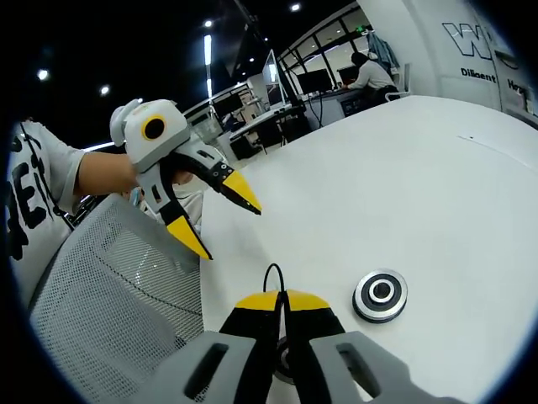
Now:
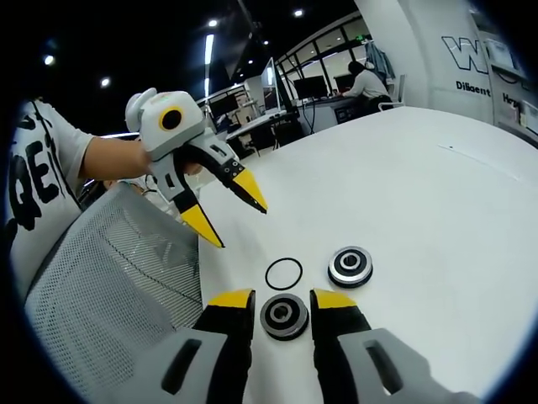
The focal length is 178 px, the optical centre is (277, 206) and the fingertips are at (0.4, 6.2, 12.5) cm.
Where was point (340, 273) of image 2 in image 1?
[369, 308]
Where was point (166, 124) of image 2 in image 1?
[150, 134]
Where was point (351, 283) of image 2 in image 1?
[383, 319]
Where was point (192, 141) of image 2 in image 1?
[178, 149]
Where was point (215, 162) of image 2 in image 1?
[203, 168]
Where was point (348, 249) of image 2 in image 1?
[378, 274]
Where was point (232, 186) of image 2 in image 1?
[223, 190]
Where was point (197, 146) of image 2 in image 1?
[183, 154]
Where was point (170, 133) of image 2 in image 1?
[154, 143]
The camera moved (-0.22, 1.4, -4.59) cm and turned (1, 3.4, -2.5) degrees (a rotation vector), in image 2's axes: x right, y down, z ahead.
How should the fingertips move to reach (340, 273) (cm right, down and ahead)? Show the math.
Match in image 1: (369, 308)
Lens distortion: too large to triangulate
Estimated depth ~ 14.4 cm
Right of the camera ~ 5.7 cm
Down from the camera ~ 6.0 cm
Offset = (right, down, depth) - fingertips = (5.7, 6.0, 14.4) - (0.4, 6.2, 12.5) = (5.3, -0.2, 1.9) cm
Would the fingertips close on that exact spot? no
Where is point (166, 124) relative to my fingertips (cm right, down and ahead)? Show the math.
Match in image 1: (150, 134)
Lens distortion: too large to triangulate
Estimated depth ~ 14.3 cm
Right of the camera ~ -11.3 cm
Down from the camera ~ -8.5 cm
Offset = (right, down, depth) - fingertips = (-11.3, -8.5, 14.3) - (0.4, 6.2, 12.5) = (-11.7, -14.7, 1.8) cm
Would the fingertips close on that exact spot? no
